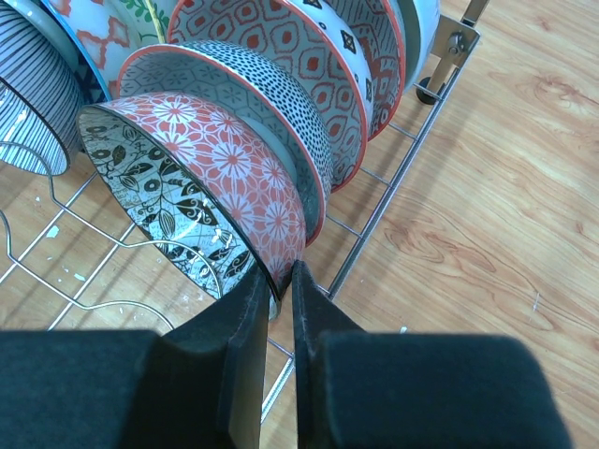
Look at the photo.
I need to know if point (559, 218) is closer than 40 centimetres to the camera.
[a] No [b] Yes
[b] Yes
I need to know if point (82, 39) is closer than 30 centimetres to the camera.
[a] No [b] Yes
[b] Yes
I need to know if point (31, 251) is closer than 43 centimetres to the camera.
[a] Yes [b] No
[a] Yes
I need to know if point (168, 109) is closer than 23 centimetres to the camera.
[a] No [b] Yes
[b] Yes
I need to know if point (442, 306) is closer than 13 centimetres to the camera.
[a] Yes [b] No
[b] No
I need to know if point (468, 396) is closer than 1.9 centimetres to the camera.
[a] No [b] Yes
[a] No
